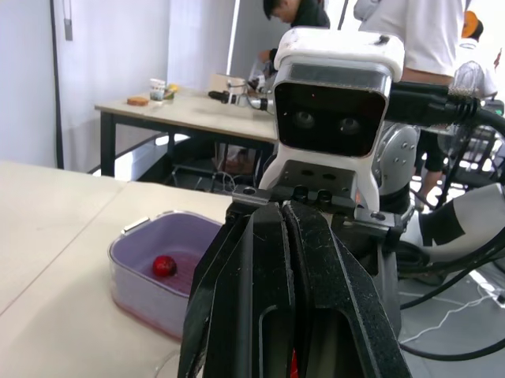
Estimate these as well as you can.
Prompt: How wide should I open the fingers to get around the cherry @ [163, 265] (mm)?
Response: I'd put it at 29 mm.

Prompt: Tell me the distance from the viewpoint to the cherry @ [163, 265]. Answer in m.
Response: Around 0.381 m.

